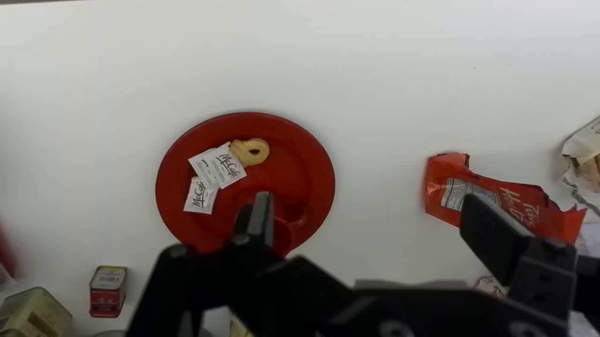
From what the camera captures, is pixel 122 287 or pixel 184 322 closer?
pixel 184 322

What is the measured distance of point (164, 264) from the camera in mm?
102

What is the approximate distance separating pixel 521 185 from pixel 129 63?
518 mm

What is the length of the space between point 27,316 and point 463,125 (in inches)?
28.27

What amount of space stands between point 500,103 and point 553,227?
0.203 m

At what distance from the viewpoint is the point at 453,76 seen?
489mm

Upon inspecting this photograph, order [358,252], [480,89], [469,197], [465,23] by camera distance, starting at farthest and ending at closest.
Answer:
1. [358,252]
2. [480,89]
3. [465,23]
4. [469,197]

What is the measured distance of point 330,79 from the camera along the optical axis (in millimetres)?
467

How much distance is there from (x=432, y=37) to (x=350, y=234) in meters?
0.335

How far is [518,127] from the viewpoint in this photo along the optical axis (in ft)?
1.784

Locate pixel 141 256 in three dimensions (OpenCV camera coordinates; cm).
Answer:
(-26.1, 14.2, 56.2)

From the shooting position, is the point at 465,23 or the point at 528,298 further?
the point at 465,23

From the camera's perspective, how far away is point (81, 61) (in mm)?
415

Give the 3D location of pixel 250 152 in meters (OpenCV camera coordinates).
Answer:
(-0.073, -0.025, 0.495)

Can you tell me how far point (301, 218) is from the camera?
56.0 cm

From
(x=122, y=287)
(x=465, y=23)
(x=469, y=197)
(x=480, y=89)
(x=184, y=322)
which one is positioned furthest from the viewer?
(x=122, y=287)

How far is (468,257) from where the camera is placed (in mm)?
673

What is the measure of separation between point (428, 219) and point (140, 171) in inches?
18.80

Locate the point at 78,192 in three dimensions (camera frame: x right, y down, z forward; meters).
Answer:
(-0.321, 0.033, 0.495)

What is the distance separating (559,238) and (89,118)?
59.7 centimetres

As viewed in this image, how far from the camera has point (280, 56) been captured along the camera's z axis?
444 millimetres

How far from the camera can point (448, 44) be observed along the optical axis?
0.467 m

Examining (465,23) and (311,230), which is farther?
(311,230)
